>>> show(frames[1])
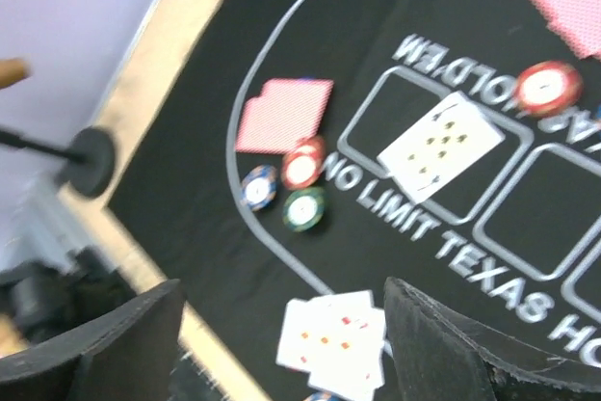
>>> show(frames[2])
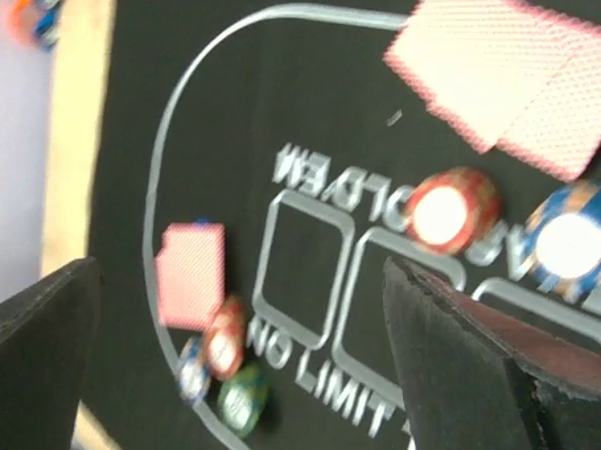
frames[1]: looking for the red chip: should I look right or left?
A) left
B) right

B)

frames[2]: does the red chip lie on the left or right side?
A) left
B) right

B)

